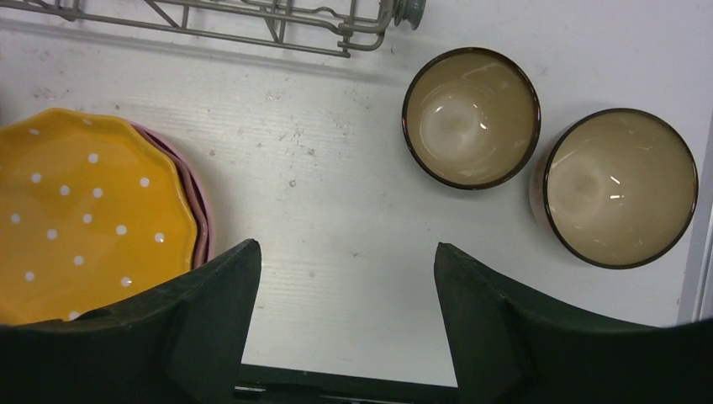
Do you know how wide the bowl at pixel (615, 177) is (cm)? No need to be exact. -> Close to 12 centimetres.
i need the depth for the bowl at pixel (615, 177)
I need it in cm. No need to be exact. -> Somewhere near 33 centimetres.
